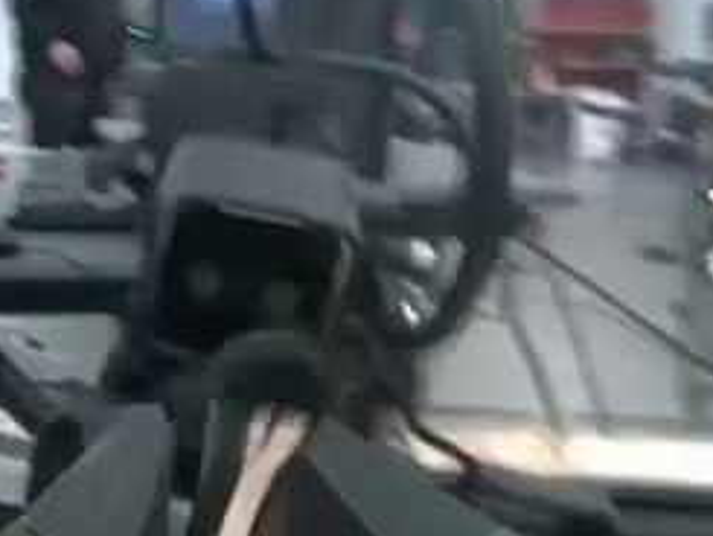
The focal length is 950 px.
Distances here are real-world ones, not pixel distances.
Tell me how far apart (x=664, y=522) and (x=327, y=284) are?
47.0 centimetres

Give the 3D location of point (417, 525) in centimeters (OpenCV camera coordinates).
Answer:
(0.4, 2.0, 7.8)

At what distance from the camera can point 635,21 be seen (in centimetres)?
470.9

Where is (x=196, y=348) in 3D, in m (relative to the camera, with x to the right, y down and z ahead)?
(-0.039, 0.020, 0.230)

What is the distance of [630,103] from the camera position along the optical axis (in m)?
4.79

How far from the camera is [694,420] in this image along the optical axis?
3.07m

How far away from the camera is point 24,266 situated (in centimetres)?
88.1

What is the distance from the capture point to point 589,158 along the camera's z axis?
484.2 cm

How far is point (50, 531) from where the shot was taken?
0.07m

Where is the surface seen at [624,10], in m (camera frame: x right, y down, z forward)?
(1.175, -1.175, 4.698)

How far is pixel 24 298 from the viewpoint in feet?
2.89

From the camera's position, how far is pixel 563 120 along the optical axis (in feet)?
15.73

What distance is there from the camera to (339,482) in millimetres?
86
